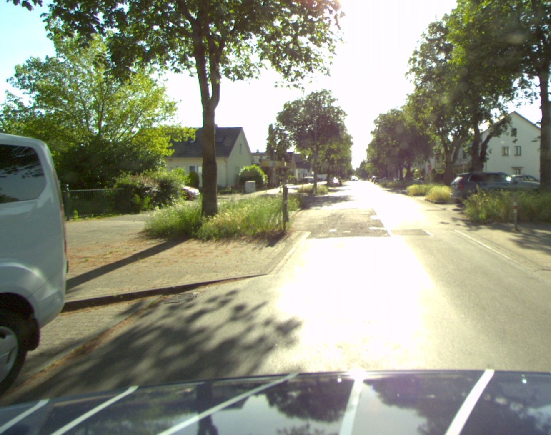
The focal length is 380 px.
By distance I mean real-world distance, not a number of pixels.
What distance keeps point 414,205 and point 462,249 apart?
13451 mm

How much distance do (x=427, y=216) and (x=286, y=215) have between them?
752 centimetres

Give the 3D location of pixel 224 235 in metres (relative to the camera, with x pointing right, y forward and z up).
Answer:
(-1.09, 9.69, -0.41)

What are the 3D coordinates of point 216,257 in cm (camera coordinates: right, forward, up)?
(-108, 846, -81)

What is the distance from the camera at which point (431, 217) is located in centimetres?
1478

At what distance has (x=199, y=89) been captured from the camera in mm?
11059

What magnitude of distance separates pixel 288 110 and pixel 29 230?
1430 inches

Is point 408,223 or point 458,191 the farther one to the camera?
point 458,191

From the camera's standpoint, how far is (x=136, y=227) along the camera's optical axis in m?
13.7

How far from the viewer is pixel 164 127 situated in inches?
1021

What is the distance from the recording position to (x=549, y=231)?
9.62 meters

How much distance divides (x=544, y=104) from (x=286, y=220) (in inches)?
421

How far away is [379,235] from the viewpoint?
10755mm

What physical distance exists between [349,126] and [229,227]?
3168cm

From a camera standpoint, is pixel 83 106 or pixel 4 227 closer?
pixel 4 227

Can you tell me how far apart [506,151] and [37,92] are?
5041 cm

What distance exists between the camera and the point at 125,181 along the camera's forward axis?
18.2m

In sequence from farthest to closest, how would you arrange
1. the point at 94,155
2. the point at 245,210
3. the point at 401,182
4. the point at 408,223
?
the point at 401,182, the point at 94,155, the point at 408,223, the point at 245,210

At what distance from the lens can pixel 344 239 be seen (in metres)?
10.3

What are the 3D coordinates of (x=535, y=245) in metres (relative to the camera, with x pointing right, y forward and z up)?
(6.14, 7.94, -0.72)

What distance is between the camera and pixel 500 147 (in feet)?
154

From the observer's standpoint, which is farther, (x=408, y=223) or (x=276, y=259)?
(x=408, y=223)

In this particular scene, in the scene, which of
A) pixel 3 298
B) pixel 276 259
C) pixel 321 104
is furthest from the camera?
pixel 321 104
